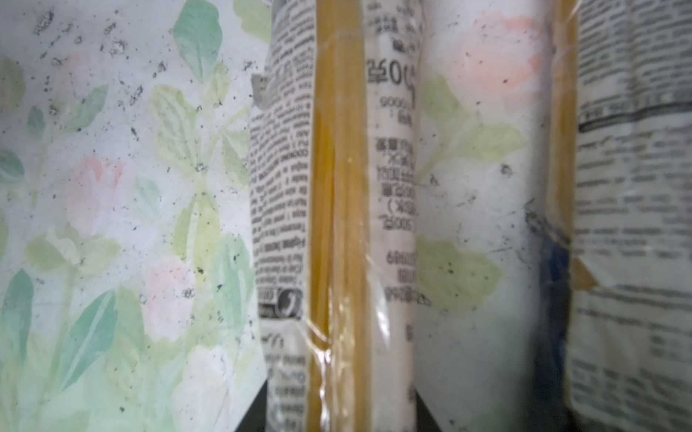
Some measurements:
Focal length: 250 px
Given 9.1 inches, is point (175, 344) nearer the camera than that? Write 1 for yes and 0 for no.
1
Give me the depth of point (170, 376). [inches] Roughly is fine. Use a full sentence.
In camera coordinates, point (170, 376) has a depth of 5 inches.
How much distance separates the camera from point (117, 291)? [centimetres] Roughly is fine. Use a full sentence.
Looking through the camera, point (117, 291) is about 13 centimetres away.
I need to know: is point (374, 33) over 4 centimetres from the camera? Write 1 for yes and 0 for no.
1
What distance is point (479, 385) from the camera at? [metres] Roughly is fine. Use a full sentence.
Point (479, 385) sits 0.10 metres from the camera.
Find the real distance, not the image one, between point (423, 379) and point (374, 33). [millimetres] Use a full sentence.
From point (423, 379) to point (374, 33) it is 117 millimetres.
